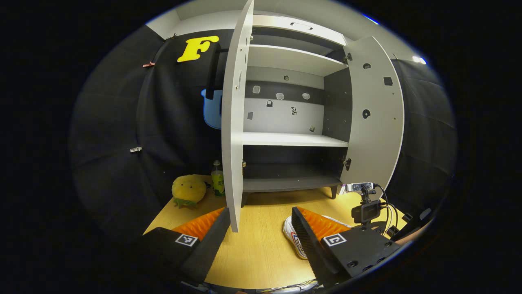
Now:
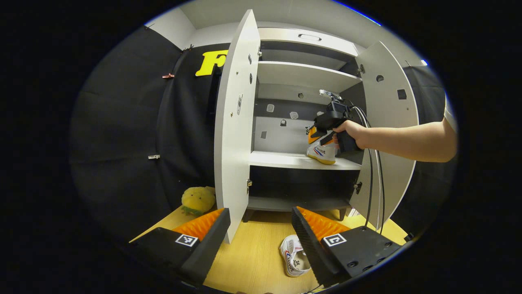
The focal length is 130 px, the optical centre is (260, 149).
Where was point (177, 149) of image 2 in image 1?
[159, 138]
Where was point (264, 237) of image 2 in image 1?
[264, 221]
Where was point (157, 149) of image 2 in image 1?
[138, 141]
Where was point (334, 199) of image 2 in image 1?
[325, 177]
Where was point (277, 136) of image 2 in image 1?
[264, 116]
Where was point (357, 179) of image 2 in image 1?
[346, 155]
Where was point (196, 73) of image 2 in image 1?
[178, 59]
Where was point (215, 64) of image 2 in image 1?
[198, 50]
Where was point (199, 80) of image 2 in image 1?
[181, 66]
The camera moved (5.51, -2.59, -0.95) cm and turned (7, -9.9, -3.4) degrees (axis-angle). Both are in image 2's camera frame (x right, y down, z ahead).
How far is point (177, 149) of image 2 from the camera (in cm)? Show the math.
In image 1: (159, 138)
Lens distortion: too large to triangulate
Estimated depth ≈ 83.5 cm
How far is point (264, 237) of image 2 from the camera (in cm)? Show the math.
In image 1: (264, 221)
Lens distortion: too large to triangulate
Estimated depth ≈ 41.7 cm
